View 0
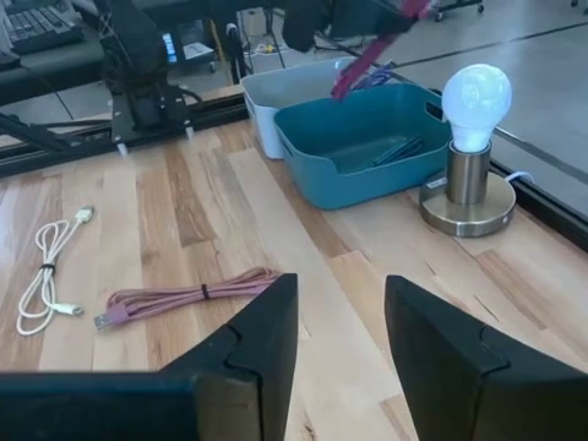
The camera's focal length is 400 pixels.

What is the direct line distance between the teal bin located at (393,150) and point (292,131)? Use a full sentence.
The teal bin located at (393,150) and point (292,131) are 13.2 centimetres apart.

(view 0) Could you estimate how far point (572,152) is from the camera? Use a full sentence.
The distance between the camera and point (572,152) comes out to 208.7 centimetres.

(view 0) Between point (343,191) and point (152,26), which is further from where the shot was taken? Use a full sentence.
When point (152,26) and point (343,191) are compared by camera distance, the farther is point (152,26).

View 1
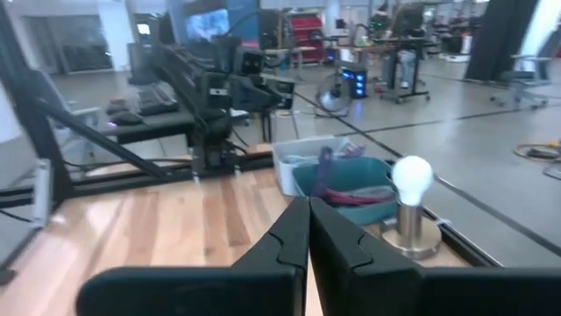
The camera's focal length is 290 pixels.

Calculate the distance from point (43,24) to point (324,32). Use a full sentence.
The direct distance between point (43,24) and point (324,32) works out to 416.0 centimetres.

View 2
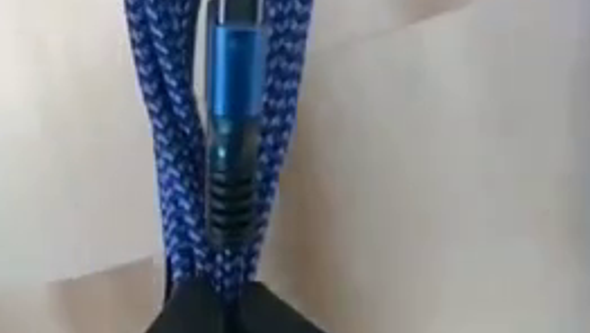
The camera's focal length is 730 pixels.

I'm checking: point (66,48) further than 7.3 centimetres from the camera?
yes

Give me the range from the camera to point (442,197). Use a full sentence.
In camera coordinates, point (442,197) has a depth of 12.5 centimetres.

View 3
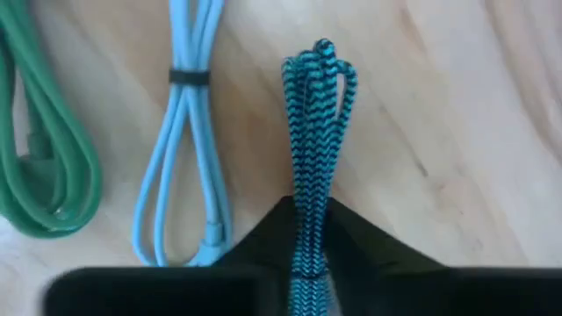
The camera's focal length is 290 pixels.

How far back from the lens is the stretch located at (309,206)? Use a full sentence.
The distance between the lens and the stretch located at (309,206) is 9.6 centimetres.

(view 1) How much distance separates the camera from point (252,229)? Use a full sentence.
Looking through the camera, point (252,229) is about 54.2 centimetres away.

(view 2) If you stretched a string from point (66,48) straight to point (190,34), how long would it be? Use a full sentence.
The estimated distance from point (190,34) to point (66,48) is 4.5 centimetres.

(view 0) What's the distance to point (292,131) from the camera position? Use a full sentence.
Point (292,131) sits 51.5 centimetres from the camera.

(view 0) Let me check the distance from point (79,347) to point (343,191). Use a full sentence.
Point (79,347) and point (343,191) sit about 28.9 centimetres from each other.

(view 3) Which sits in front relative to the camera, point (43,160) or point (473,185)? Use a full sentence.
Comparing point (43,160) with point (473,185), the nearer to the camera is point (43,160).

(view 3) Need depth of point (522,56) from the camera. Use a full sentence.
Seen from the camera, point (522,56) lies at a depth of 10.4 centimetres.

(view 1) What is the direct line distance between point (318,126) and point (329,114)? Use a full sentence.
A straight line from point (318,126) to point (329,114) would be 42.5 centimetres long.

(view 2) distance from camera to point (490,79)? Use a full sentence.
In camera coordinates, point (490,79) has a depth of 12.1 centimetres.

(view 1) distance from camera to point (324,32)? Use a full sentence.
The range from the camera to point (324,32) is 494.5 centimetres.

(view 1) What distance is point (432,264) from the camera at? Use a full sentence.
Looking through the camera, point (432,264) is about 43.8 centimetres away.

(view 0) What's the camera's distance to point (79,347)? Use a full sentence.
The distance between the lens and point (79,347) is 34.3 centimetres.

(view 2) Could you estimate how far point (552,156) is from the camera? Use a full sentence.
From the lens, point (552,156) is about 12.1 centimetres away.

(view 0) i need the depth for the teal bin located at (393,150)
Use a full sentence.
Along the camera's viewing axis, the teal bin located at (393,150) is 50.6 centimetres out.

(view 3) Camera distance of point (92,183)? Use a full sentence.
Judging by eye, point (92,183) is 9.8 centimetres from the camera.

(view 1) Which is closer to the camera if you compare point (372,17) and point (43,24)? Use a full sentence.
The nearer to the camera, of point (372,17) and point (43,24), is point (43,24).

